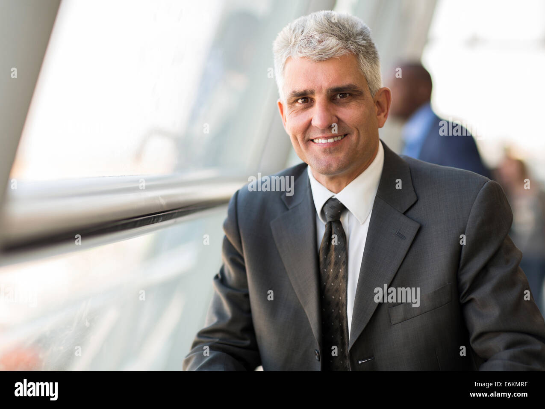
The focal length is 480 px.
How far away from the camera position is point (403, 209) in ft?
4.69

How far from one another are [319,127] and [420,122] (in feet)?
5.36

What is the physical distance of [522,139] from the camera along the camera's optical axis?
490cm

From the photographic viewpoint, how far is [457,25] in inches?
191

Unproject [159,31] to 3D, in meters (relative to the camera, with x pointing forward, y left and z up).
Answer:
(1.83, 0.43, 0.65)

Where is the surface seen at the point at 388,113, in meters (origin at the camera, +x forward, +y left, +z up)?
(1.59, -0.38, 0.30)

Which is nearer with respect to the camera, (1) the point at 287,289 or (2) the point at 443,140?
(1) the point at 287,289

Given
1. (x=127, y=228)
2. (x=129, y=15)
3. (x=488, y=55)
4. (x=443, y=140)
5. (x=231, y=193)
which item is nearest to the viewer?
(x=127, y=228)

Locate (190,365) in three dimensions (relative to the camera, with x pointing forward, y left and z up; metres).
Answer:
(1.42, 0.24, -0.47)

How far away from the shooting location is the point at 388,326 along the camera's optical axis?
1.35 metres

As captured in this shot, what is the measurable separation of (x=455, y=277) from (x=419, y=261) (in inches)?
4.0

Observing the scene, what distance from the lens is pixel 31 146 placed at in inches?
50.2

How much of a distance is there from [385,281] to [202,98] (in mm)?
1287

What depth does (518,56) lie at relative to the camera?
4.76m

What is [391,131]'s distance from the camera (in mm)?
4855

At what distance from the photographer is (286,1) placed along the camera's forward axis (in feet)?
8.72

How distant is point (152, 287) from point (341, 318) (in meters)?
0.98

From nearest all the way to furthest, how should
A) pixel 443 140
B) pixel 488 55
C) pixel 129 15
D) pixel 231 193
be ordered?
pixel 129 15
pixel 231 193
pixel 443 140
pixel 488 55

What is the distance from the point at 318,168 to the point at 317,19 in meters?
0.44

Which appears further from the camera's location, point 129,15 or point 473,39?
point 473,39

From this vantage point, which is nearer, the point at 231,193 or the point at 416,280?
the point at 416,280

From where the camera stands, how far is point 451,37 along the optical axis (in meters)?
4.85

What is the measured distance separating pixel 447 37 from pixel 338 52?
4.02 m
